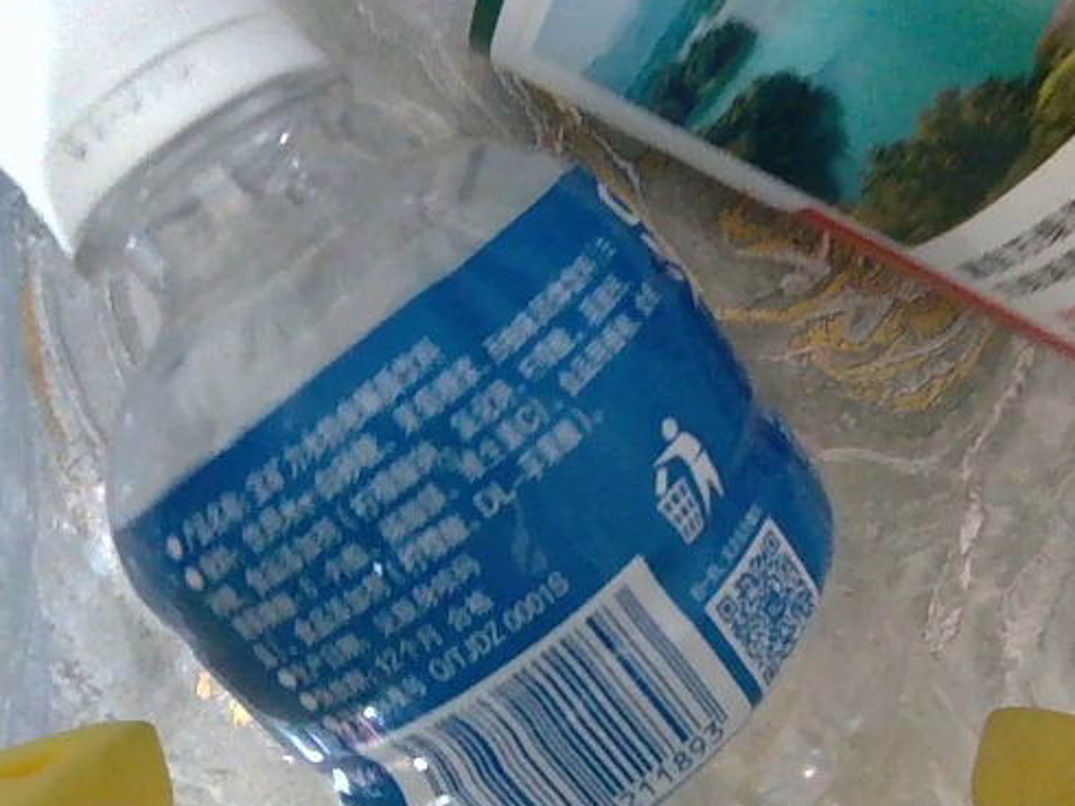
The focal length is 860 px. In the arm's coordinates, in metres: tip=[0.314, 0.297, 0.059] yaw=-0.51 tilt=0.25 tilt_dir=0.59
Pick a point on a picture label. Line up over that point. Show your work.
Picture label: pixel (914, 101)
Going straight down, the gripper lands at: (573, 756)
Offset right in the image ≈ 0.027 m
Offset up in the image ≈ 0.066 m
Image right, in the arm's axes = (cos(yaw), sin(yaw)) = (cos(-0.51), sin(-0.51)) = (0.873, -0.488)
Image up, in the arm's axes = (-sin(yaw), cos(yaw)) = (0.488, 0.873)
Move = offset right × image right + offset up × image up = 0.027 × (0.873, -0.488) + 0.066 × (0.488, 0.873) = (0.056, 0.044) m
Goal = tip + move = (0.314, 0.297) + (0.056, 0.044) = (0.370, 0.341) m
Distance to move = √(0.056² + 0.044²) = 0.071 m
Lined up to begin with (within 0.02 m)? 0.071 ≥ 0.02, so no
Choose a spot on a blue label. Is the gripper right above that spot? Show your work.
Blue label: pixel (454, 627)
Going straight down, the gripper lands at: (573, 756)
Offset right in the image ≈ -0.012 m
Offset up in the image ≈ 0.025 m
Image right, in the arm's axes = (cos(yaw), sin(yaw)) = (cos(-0.51), sin(-0.51)) = (0.873, -0.488)
Image up, in the arm's axes = (-sin(yaw), cos(yaw)) = (0.488, 0.873)
Move = offset right × image right + offset up × image up = -0.012 × (0.873, -0.488) + 0.025 × (0.488, 0.873) = (0.002, 0.028) m
Goal = tip + move = (0.314, 0.297) + (0.002, 0.028) = (0.316, 0.325) m
Distance to move = √(0.002² + 0.028²) = 0.028 m
Lined up (within 0.02 m)? 0.028 ≥ 0.02, so no
